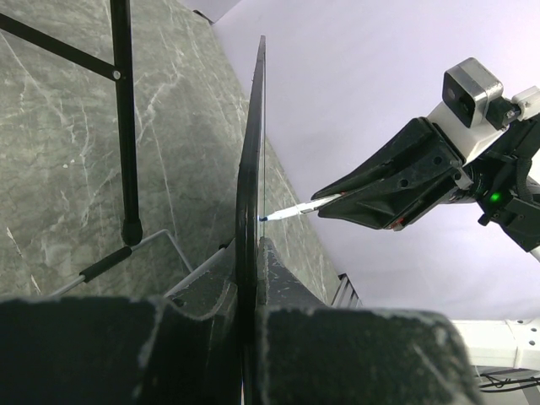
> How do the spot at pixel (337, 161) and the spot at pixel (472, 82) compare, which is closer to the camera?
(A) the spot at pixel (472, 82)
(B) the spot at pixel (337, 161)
(A)
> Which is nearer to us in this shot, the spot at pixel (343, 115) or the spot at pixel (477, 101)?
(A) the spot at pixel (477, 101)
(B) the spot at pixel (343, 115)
(A)
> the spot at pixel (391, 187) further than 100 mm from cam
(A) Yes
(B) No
(A)
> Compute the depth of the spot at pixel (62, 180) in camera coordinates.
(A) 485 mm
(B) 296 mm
(B)
